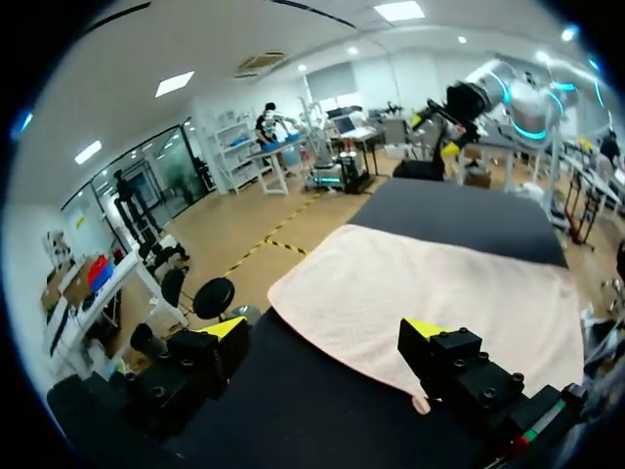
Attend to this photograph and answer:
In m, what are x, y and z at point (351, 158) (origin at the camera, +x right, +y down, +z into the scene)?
(0.361, -0.974, 2.290)

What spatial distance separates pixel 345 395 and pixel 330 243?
0.37 meters

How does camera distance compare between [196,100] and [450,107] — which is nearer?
[450,107]

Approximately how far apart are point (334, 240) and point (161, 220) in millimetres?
4271

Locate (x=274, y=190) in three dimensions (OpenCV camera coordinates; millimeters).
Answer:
(-679, -766, 2978)

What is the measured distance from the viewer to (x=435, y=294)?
33.7 centimetres

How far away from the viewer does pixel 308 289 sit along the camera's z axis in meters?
0.42

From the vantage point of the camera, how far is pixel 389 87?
3006 millimetres

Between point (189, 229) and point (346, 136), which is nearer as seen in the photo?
point (346, 136)

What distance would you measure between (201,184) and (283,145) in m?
2.36

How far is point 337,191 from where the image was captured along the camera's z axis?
98.08 inches

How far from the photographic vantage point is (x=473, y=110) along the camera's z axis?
0.27m

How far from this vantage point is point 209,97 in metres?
2.53

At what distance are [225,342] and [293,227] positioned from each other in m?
2.02

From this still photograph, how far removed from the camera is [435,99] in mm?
2697

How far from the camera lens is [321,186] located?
2573 millimetres

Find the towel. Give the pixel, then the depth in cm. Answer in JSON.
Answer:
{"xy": [430, 292], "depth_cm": 34.3}

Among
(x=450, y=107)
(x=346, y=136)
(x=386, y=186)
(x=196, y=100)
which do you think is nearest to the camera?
(x=450, y=107)
